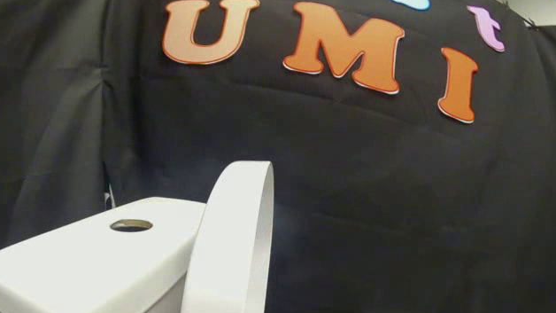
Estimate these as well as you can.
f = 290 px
The tank at 92,282 has a depth from the camera of 15 centimetres.
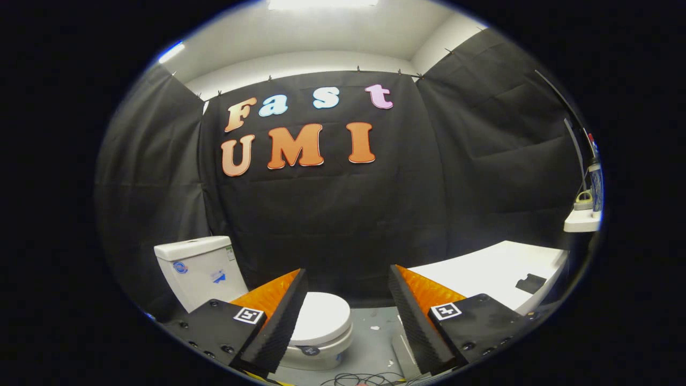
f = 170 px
Point 307,148 has a depth from the camera of 116 centimetres.
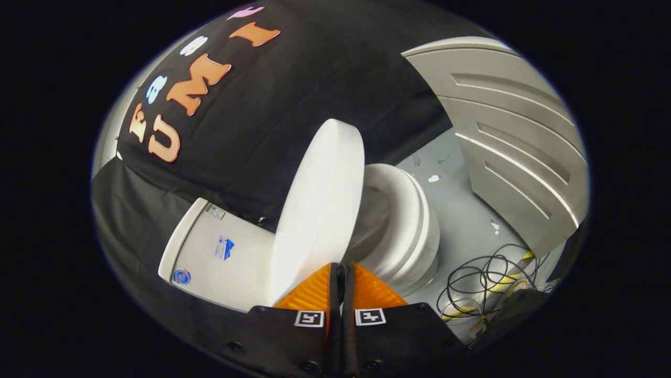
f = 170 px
The tank at 215,257 has a depth from the camera of 34 centimetres.
